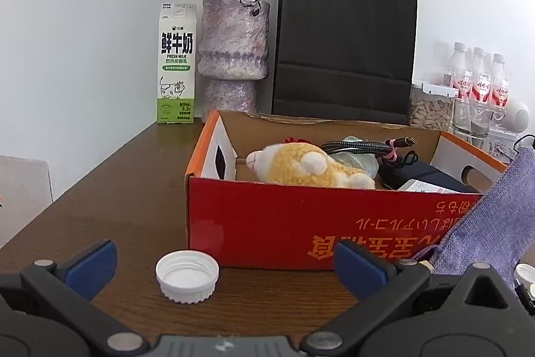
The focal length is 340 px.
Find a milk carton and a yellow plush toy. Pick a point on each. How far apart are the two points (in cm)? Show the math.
Milk carton: at (176, 24), depth ≈ 60.6 cm
Yellow plush toy: at (298, 164), depth ≈ 28.5 cm
Gap across the image ≈ 30.0 cm
Depth gap = 60.6 - 28.5 = 32.1 cm
Total distance = sqrt(gap across the image^2 + depth gap^2) = sqrt(30.0^2 + 32.1^2) = 43.9 cm
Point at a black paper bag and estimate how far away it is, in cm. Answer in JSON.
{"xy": [346, 24], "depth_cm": 55.8}
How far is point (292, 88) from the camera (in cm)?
59.9
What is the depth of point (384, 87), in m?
0.572
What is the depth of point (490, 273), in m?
0.074
